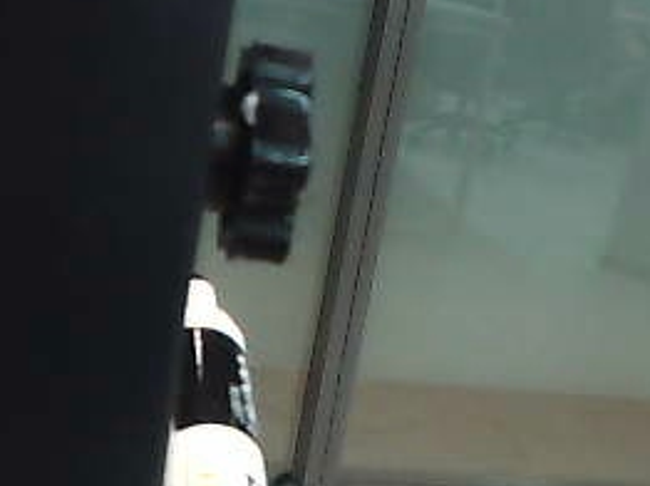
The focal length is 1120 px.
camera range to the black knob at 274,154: 0.4 feet
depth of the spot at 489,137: 5.5 feet
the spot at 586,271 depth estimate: 5.9 feet
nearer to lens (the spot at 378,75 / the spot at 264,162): The spot at 264,162
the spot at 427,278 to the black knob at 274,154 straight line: 5.4 feet
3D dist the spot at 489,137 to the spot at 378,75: 0.7 feet
